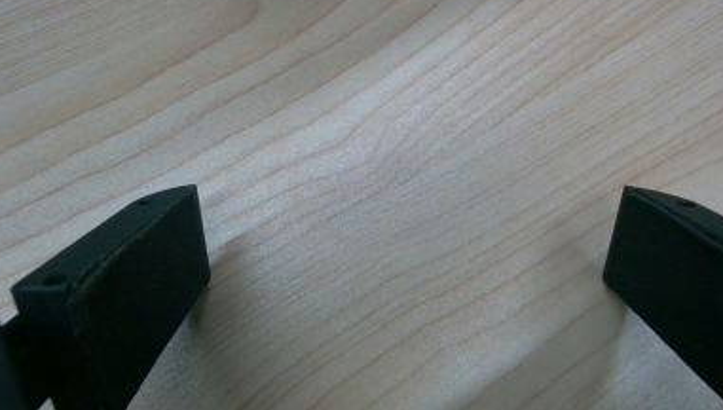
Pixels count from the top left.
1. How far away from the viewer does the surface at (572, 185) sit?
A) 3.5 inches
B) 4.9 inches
B)
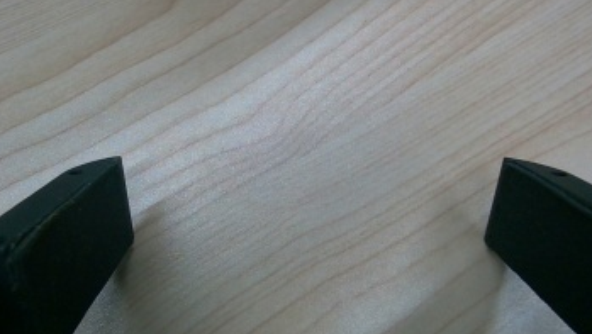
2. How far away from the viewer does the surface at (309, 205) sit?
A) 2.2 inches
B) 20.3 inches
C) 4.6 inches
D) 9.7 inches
C)
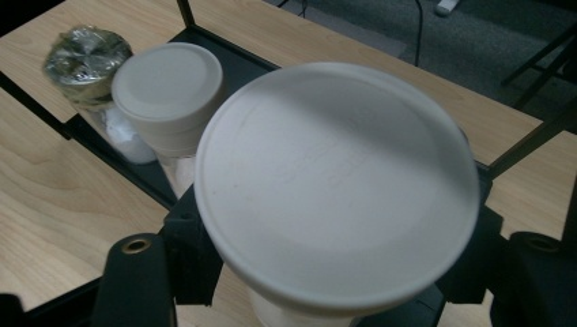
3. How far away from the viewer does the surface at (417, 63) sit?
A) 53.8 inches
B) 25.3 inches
A)
